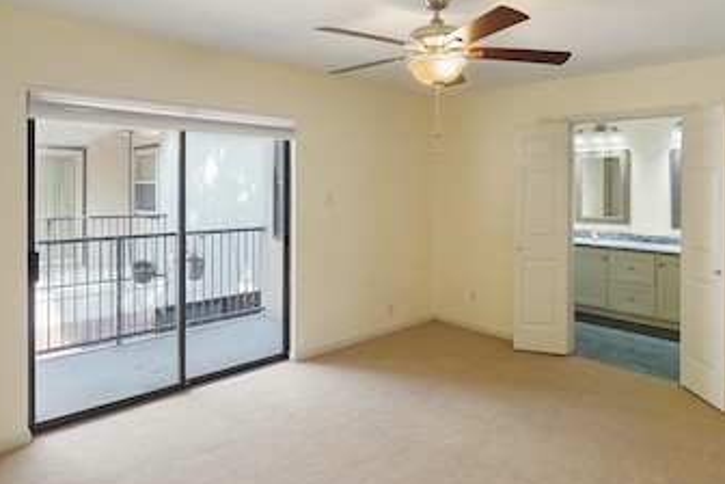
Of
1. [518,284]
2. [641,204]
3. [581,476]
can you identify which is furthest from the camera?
[641,204]

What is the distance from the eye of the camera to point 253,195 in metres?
5.83

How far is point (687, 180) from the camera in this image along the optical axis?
3.79m

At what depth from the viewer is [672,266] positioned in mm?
5133

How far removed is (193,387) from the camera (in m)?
4.10

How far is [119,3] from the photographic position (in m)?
2.75

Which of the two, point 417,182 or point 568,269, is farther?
point 417,182

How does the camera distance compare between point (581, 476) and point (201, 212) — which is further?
point (201, 212)

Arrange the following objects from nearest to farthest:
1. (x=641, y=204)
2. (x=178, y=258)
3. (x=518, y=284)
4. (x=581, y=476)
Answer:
(x=581, y=476) < (x=178, y=258) < (x=518, y=284) < (x=641, y=204)

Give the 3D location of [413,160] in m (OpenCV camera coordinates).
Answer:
(0.55, -0.88, 5.38)

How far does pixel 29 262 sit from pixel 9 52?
3.95 ft

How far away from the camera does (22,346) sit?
3232 mm

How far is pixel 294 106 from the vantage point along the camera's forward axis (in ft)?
14.0

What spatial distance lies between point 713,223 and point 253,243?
438cm

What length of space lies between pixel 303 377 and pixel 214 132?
2002 mm

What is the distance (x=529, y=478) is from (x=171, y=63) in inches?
132

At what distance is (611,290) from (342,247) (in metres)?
3.05

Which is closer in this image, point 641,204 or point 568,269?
point 568,269

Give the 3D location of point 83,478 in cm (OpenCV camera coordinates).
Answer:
(-141, 118, 294)

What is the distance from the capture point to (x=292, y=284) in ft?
14.9

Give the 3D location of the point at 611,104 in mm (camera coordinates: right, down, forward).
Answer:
(2132, -1182, 4197)

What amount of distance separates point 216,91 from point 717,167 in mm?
3592

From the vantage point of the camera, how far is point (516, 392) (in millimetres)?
3910
